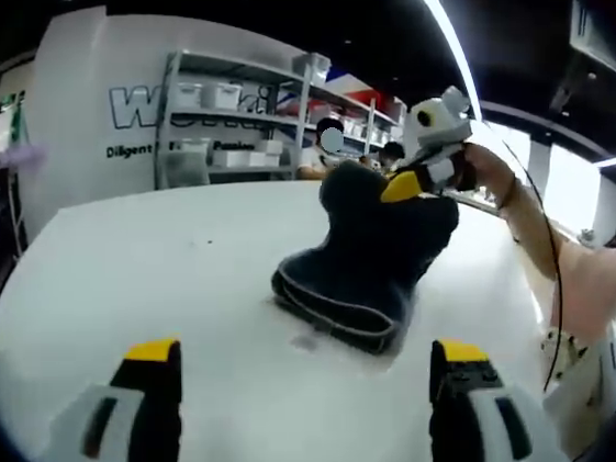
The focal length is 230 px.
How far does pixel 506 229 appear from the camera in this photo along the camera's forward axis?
0.935 m

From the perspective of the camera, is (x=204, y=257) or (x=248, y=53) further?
(x=248, y=53)

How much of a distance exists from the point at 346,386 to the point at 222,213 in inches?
20.74

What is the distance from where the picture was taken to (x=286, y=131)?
9.954 ft

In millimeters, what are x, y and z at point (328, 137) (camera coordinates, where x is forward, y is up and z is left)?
(1742, 747, -161)

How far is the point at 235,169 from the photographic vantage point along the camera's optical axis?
2137mm

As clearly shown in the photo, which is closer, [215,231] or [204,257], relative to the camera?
[204,257]

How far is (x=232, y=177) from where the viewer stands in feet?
8.558

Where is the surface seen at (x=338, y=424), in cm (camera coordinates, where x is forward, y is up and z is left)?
(13.6, -15.4, -2.3)

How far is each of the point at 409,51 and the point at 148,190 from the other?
4099 millimetres

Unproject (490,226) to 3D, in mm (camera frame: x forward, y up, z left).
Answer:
(927, 32, -942)

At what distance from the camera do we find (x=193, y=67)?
5.707 feet

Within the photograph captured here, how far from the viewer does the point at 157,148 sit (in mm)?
1919

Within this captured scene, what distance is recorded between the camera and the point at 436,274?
15.54 inches

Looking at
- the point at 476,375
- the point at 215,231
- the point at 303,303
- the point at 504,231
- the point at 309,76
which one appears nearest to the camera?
the point at 476,375

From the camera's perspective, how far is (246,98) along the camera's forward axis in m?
2.510

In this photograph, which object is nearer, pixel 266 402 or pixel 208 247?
pixel 266 402

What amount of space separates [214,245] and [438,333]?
395mm

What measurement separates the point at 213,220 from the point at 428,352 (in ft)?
1.699

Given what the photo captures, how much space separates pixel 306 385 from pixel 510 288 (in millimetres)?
485

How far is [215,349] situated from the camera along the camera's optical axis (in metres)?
0.196

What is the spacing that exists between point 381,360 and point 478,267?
41.4cm

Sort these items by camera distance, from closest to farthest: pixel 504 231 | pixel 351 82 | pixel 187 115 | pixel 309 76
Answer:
1. pixel 504 231
2. pixel 187 115
3. pixel 309 76
4. pixel 351 82
